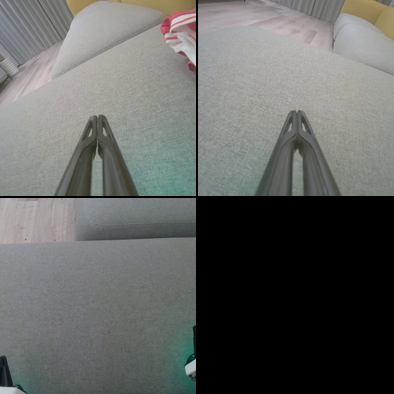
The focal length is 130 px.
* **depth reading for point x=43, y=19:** 3.1 m
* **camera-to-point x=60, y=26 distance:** 3.2 m
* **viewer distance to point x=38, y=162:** 0.2 m
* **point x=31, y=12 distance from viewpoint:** 3.0 m
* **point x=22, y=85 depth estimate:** 2.0 m
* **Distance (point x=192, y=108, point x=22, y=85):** 2.3 m
